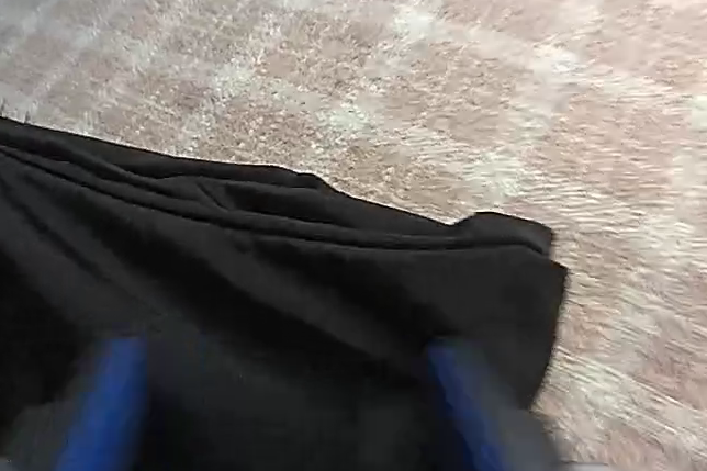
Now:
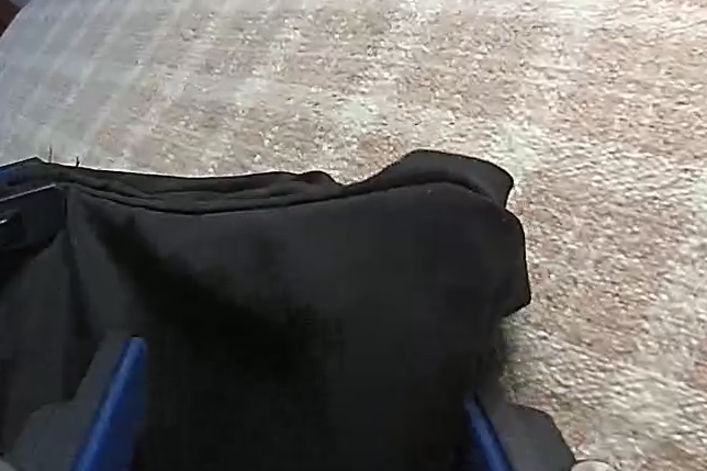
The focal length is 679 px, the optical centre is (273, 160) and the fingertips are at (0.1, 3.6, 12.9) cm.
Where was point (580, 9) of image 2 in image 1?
[555, 62]
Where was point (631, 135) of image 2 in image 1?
[594, 179]
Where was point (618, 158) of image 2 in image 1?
[583, 196]
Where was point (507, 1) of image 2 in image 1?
[489, 42]
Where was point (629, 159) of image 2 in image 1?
[591, 198]
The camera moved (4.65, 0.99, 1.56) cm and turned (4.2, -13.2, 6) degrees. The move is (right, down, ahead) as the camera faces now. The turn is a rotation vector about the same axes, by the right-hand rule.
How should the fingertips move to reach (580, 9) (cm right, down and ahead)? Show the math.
Match in image 1: (555, 62)
Lens distortion: significant, but it mostly cancels in the depth
Corrected for the turn = (555, 62) rotated by (-4.2, 13.2, -6) degrees = (746, 61)
Parallax in x = 746 - 580 = 166 px
Pixels from centre = 746 - 273 = 473 px
Depth = (focal length * move right - pixels from centre * move ahead) / parallax = (679 * 4.65 - 473 * 1.56) / 166 = (3157.35 - 737.88) / 166 = 2419.47 / 166 = 14.6 cm
Right of the camera ~ 7.3 cm
Down from the camera ~ -3.6 cm
From the fingertips = (right, down, depth) - fingertips = (7.3, -3.6, 14.6) - (0.1, 3.6, 12.9) = (7.2, -7.2, 1.7) cm
Between the fingers? no
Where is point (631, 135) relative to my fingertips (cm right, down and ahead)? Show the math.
Match in image 1: (594, 179)
Lens distortion: significant, but it mostly cancels in the depth
Corrected for the turn = (594, 179) rotated by (-4.2, 13.2, -6) degrees = (818, 188)
Parallax in x = 818 - 631 = 187 px
Pixels from centre = 818 - 273 = 545 px
Depth = (focal length * move right - pixels from centre * move ahead) / parallax = (679 * 4.65 - 545 * 1.56) / 187 = (3157.35 - 850.2) / 187 = 2307.15 / 187 = 12.3 cm
Right of the camera ~ 7.2 cm
Down from the camera ~ -0.5 cm
From the fingertips = (right, down, depth) - fingertips = (7.2, -0.5, 12.3) - (0.1, 3.6, 12.9) = (7.1, -4.1, -0.6) cm
Between the fingers? no
